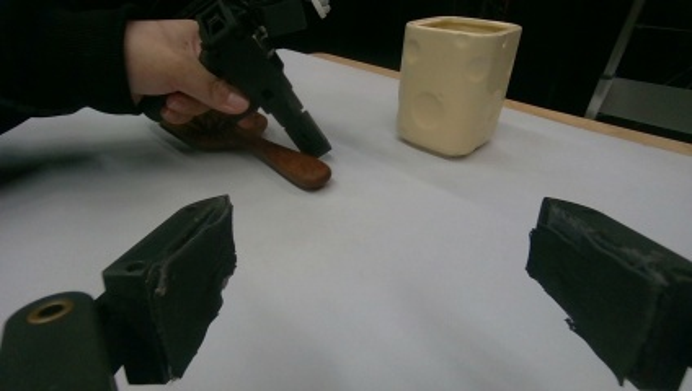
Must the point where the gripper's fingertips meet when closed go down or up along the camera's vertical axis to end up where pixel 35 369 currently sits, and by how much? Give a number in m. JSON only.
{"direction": "down", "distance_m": 0.017}

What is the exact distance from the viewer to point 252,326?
0.593 feet

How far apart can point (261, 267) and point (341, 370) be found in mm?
81

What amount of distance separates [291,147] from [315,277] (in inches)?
6.75

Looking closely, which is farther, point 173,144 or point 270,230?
point 173,144

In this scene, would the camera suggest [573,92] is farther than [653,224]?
Yes

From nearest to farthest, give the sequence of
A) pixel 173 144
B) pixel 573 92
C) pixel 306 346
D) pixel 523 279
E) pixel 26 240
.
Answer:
pixel 306 346 → pixel 523 279 → pixel 26 240 → pixel 173 144 → pixel 573 92

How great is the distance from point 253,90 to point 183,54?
5.4cm

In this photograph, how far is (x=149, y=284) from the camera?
6.1 cm

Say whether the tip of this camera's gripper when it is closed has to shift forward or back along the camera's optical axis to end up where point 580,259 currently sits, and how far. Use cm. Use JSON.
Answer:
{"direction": "back", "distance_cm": 3.7}

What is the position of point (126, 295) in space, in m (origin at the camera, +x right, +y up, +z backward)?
(-0.038, -0.017, -0.061)

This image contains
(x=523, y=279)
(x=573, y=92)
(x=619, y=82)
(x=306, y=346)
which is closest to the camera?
(x=306, y=346)

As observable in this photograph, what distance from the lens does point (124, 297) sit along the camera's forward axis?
2.40 inches

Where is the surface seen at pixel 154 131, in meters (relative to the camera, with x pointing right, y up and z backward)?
(-0.203, 0.068, -0.375)

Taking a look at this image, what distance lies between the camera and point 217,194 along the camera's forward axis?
0.28m

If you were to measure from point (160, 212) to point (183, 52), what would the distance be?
4.58 inches

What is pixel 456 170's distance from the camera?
1.032 ft

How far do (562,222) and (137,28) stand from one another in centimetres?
28.6

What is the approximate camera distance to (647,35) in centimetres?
138.0

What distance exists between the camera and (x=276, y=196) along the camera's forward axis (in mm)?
277

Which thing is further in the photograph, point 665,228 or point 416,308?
point 665,228

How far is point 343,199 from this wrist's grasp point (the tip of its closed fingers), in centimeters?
16.4

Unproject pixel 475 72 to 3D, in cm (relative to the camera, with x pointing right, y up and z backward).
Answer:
(10.4, 9.8, -28.1)

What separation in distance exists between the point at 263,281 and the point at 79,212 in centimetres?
16.0

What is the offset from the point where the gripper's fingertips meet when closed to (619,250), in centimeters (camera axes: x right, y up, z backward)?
(4.3, -0.4, 4.6)

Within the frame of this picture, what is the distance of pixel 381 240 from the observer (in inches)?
9.32

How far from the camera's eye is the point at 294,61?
24.62 inches
